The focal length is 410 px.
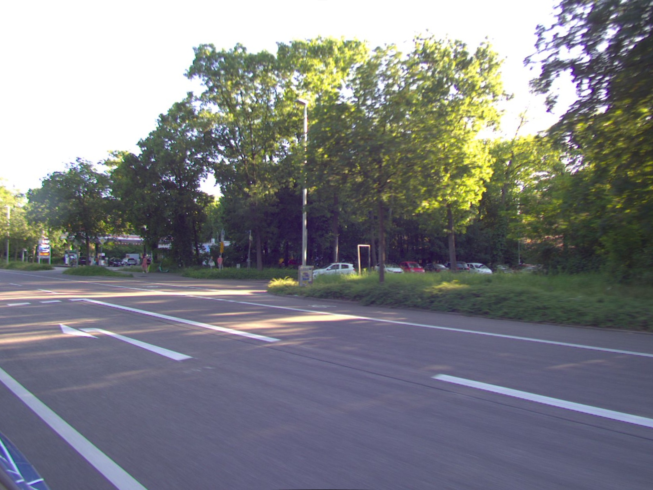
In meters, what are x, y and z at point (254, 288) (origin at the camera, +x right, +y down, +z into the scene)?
(-4.32, 2.53, 24.32)

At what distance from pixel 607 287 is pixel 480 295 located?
7.59m

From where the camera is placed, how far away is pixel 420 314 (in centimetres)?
1199

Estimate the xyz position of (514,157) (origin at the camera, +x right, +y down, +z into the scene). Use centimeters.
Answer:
(1927, -867, 4182)

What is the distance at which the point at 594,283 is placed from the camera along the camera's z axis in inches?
669

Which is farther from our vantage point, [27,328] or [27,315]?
[27,315]

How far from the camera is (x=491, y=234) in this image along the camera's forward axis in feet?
167

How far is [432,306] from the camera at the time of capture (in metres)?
12.5

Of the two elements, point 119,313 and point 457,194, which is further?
point 457,194

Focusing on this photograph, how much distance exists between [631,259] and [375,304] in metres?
11.8

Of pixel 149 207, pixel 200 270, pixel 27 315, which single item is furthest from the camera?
pixel 200 270

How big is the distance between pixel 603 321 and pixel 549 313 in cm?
118

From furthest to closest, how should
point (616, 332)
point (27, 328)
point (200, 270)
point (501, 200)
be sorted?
1. point (501, 200)
2. point (200, 270)
3. point (616, 332)
4. point (27, 328)

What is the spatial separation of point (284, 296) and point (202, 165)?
2005cm

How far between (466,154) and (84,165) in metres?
34.9

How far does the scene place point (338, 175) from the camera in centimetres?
1384

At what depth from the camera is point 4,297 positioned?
15403 mm

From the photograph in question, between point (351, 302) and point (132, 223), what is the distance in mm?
36836

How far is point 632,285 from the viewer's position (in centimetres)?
1622

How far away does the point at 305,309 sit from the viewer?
12545mm

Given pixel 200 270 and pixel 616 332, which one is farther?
pixel 200 270

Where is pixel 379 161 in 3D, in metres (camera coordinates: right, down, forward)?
(1.90, -2.89, 14.57)

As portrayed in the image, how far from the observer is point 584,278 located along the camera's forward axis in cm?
1740
